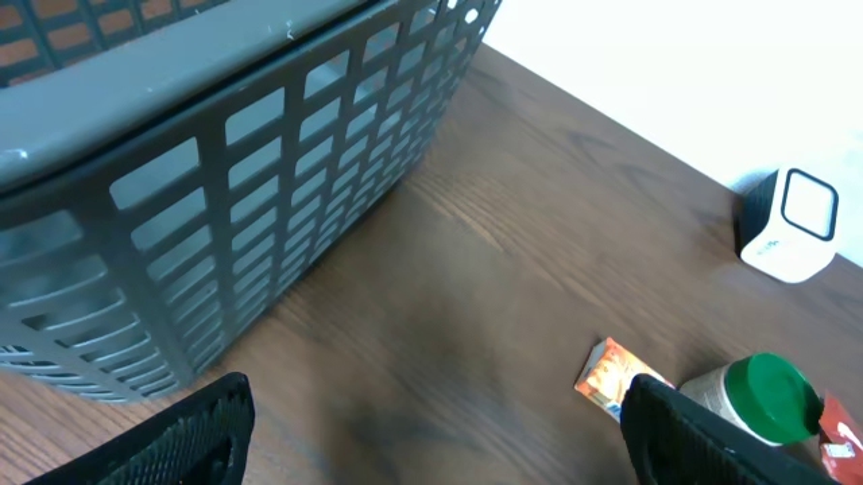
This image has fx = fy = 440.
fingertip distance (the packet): 316 millimeters.
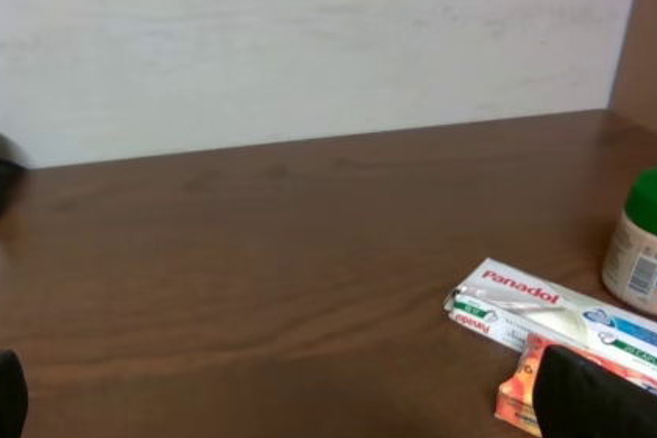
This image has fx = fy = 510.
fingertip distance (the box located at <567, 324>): 283 millimeters.
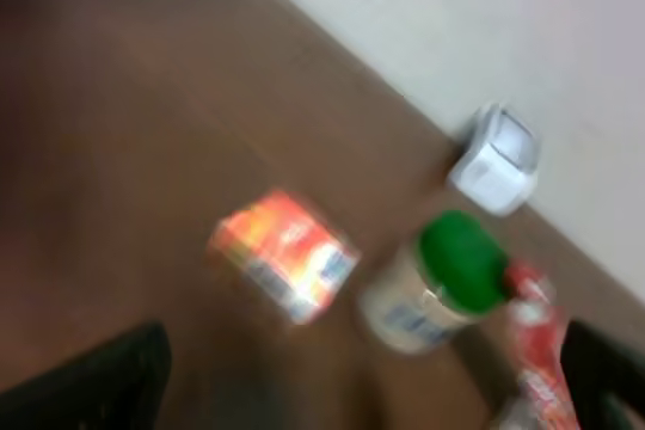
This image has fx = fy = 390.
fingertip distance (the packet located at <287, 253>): 141 millimeters.
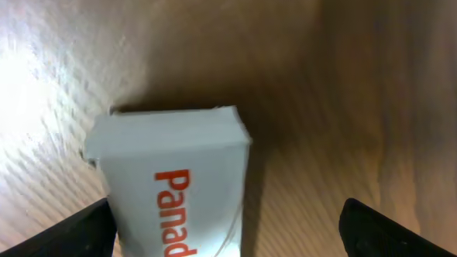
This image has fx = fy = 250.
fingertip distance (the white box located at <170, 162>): 33 millimeters.
